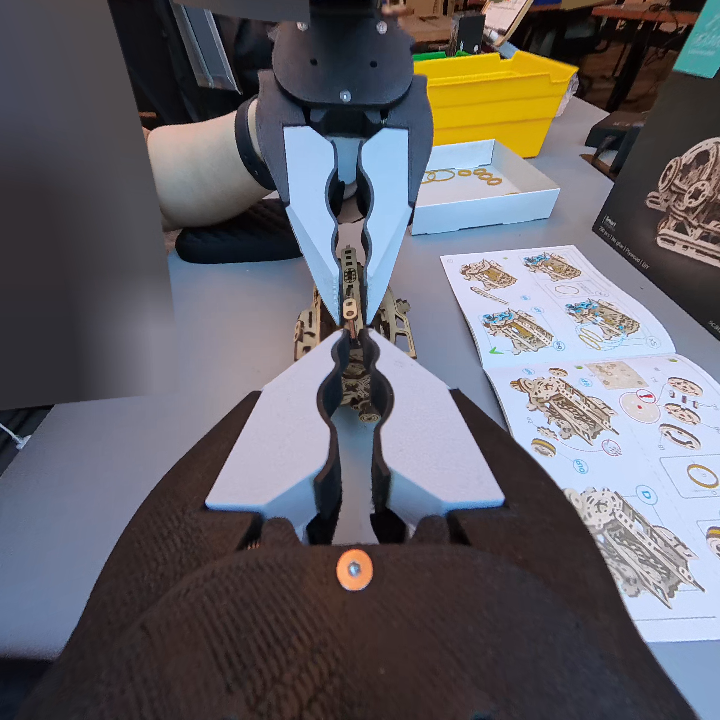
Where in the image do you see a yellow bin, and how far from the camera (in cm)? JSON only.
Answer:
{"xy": [495, 97], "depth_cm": 41.0}

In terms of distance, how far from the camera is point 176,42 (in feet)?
1.896

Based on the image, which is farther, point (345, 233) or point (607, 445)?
point (345, 233)

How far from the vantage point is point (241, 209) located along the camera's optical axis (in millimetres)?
323

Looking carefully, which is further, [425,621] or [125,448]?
[125,448]

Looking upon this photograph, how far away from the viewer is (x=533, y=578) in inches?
1.93

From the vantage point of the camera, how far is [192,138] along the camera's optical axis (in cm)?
27.6

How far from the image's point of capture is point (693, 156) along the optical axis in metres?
0.228

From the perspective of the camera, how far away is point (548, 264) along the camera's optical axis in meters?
0.302

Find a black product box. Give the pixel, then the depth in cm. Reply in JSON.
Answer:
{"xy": [670, 195], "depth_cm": 24.8}

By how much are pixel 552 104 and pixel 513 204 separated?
21.8 cm

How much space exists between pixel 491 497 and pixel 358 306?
11.1cm

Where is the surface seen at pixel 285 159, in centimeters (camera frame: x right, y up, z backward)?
(-3.7, 10.1, -15.2)

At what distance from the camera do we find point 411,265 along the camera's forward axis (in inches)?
12.61

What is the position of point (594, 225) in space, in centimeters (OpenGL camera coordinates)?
(25.7, 14.8, -33.1)

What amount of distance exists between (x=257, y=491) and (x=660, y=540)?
203 mm

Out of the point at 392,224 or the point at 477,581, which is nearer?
the point at 477,581

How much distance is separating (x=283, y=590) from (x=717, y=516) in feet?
0.751

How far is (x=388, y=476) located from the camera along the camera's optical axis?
0.070 metres

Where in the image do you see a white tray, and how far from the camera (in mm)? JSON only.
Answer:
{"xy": [506, 218], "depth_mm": 352}
